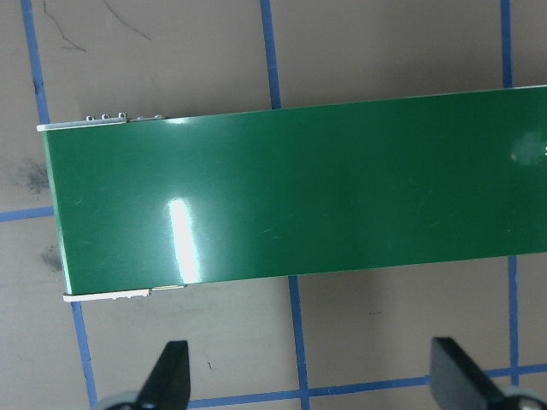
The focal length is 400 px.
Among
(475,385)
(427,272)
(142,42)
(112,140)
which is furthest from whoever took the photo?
(427,272)

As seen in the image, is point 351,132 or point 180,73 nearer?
point 351,132

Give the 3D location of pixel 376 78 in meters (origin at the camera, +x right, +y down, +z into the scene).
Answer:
(0.102, -0.130, 0.412)

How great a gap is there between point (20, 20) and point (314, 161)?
33.7cm

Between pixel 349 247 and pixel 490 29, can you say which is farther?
pixel 490 29

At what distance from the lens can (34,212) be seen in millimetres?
425

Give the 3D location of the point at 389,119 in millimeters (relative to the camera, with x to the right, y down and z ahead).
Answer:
(98, -74, 350)

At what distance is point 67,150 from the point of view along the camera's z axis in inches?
13.72

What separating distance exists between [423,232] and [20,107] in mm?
425

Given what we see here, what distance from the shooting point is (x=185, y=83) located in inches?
16.17

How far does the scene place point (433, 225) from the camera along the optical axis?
36.2 cm

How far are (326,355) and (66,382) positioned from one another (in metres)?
0.30

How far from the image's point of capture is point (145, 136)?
1.147 ft

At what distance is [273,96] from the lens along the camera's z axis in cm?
41.3

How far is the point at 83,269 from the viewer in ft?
1.19

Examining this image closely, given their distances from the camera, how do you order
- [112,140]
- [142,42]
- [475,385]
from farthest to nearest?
1. [142,42]
2. [112,140]
3. [475,385]

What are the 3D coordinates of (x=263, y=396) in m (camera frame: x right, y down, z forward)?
(-0.017, 0.223, 0.453)

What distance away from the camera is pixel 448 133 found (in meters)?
0.35

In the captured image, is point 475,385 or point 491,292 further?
point 491,292

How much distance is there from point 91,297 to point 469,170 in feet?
1.19

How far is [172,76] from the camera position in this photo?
410 millimetres

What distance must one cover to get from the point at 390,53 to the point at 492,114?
121 millimetres

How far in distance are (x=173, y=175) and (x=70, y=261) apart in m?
0.12
